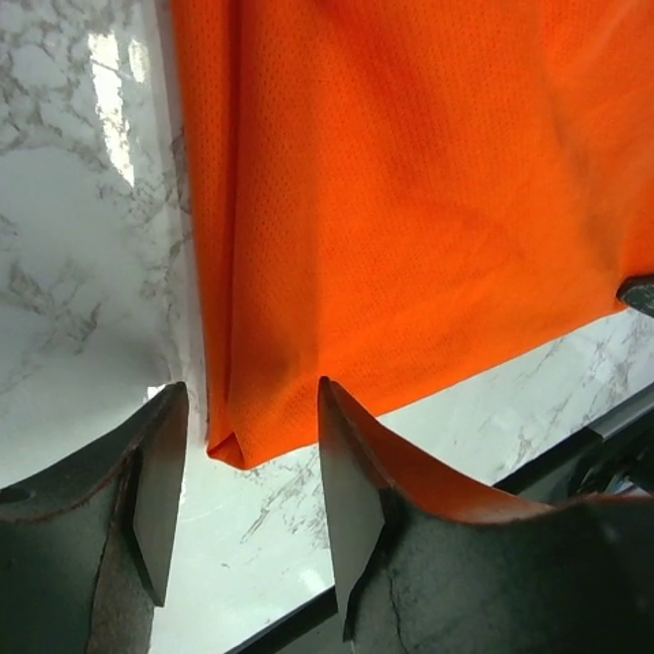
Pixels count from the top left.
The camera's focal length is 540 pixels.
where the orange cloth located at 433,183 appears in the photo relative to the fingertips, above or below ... Above
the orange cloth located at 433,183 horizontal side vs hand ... Right
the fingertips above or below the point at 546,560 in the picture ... Above
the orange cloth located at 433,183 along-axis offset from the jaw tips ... 4.7 cm
